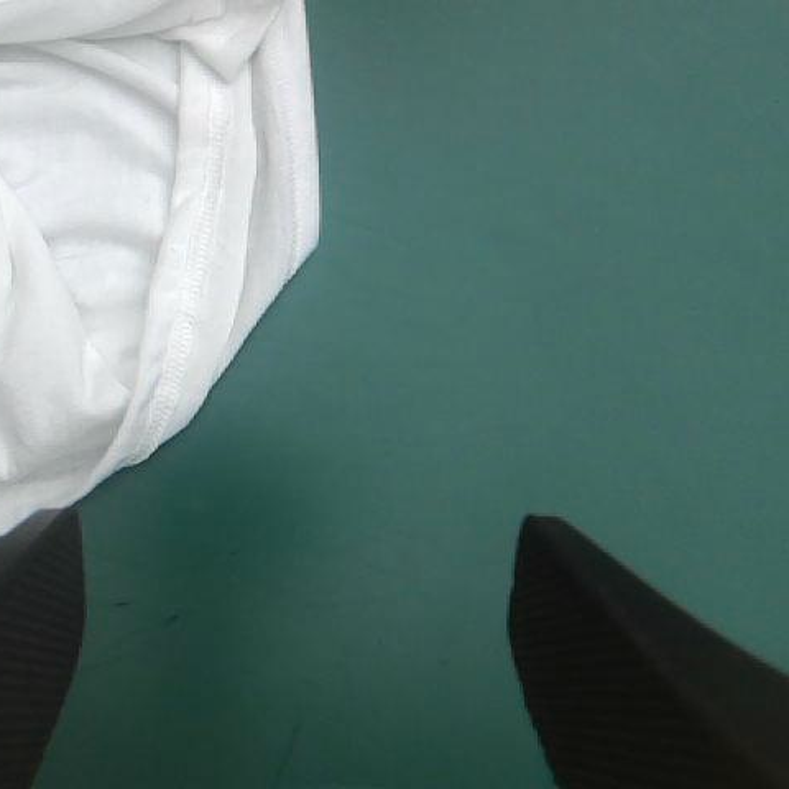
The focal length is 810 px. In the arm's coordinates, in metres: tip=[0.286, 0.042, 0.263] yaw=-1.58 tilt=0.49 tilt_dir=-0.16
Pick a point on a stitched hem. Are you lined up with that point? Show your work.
Stitched hem: pixel (188, 329)
Going straight down, the gripper lands at: (250, 502)
Offset right in the image: about -0.026 m
Offset up in the image: about 0.064 m
Image right, in the arm's axes = (cos(yaw), sin(yaw)) = (cos(-1.58), sin(-1.58)) = (-0.009, -1.000)
Image up, in the arm's axes = (-sin(yaw), cos(yaw)) = (1.000, -0.009)
Move = offset right * image right + offset up * image up = -0.026 * (-0.009, -1.000) + 0.064 * (1.000, -0.009) = (0.064, 0.025) m
Target = tip + move = (0.286, 0.042) + (0.064, 0.025) = (0.350, 0.067) m
Length of the move = sqrt(0.064^2 + 0.025^2) = 0.069 m
Lined up (within 0.02 m)? 0.069 >= 0.02, so no
